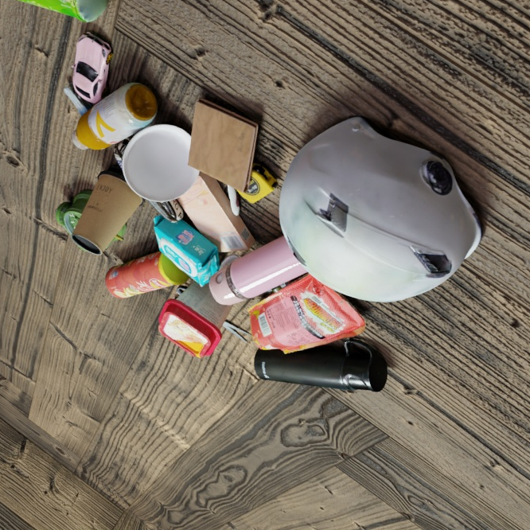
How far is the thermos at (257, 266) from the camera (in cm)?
112.6
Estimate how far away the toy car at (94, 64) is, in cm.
109.4
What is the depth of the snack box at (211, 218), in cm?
117.9
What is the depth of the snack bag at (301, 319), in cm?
121.7
